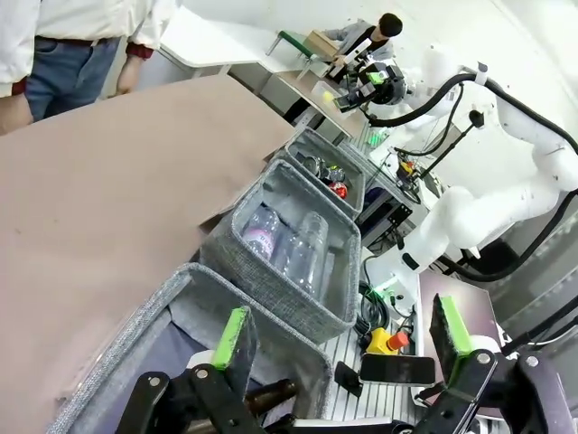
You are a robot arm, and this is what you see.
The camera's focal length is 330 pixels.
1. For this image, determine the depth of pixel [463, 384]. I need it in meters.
0.075 meters
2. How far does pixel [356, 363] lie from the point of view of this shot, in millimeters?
719 millimeters
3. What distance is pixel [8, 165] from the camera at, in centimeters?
33.2 centimeters
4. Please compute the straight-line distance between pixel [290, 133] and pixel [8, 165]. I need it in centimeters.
79.8 centimeters
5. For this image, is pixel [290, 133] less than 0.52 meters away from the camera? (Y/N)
N
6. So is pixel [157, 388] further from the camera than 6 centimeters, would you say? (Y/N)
Y
